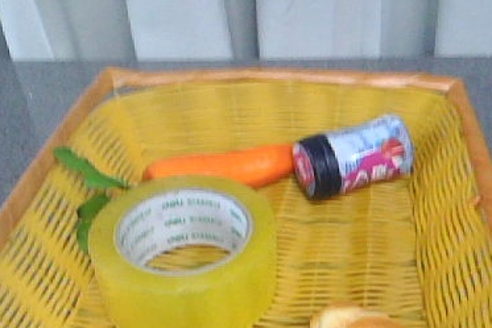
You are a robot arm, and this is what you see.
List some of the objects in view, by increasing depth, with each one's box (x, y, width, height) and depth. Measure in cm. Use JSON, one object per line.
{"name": "black and pink can", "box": [293, 113, 121, 87], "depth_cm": 45.6}
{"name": "orange carrot", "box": [142, 144, 151, 43], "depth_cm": 47.9}

